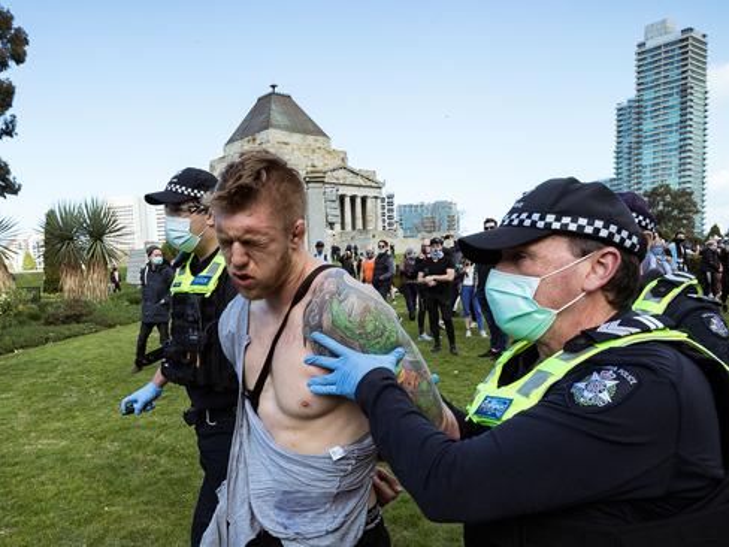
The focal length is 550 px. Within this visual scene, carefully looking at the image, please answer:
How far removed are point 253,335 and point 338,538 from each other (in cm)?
79

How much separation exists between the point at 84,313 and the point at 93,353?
6.07m

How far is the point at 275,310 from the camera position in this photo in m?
2.06

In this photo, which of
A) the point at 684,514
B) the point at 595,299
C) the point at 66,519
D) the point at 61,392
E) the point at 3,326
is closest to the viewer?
the point at 684,514

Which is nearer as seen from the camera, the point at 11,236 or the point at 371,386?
the point at 371,386

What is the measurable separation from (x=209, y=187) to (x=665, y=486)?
301cm

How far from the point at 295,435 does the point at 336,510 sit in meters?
0.28

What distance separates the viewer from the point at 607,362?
124 centimetres

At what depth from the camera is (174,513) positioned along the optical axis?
4548 mm

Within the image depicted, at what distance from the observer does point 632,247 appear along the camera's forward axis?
1.49 m

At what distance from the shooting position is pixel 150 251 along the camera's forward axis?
1062cm

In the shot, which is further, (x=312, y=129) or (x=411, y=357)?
(x=312, y=129)

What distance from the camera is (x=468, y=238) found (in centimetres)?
161

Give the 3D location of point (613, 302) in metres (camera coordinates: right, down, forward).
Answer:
(0.72, 0.08, 1.55)

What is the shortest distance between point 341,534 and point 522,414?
0.93 metres

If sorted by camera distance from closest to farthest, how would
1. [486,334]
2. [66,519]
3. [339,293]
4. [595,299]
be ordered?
[595,299], [339,293], [66,519], [486,334]

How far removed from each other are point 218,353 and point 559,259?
1811 mm

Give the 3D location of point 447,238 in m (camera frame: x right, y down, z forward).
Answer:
(1.93, -0.81, 12.73)

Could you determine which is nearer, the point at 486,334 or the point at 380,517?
the point at 380,517

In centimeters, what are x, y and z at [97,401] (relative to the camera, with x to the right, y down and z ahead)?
(-379, 182, 820)

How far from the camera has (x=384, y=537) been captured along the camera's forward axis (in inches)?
82.4

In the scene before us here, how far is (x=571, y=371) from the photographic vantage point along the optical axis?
4.27 ft

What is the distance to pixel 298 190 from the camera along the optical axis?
1.97 meters
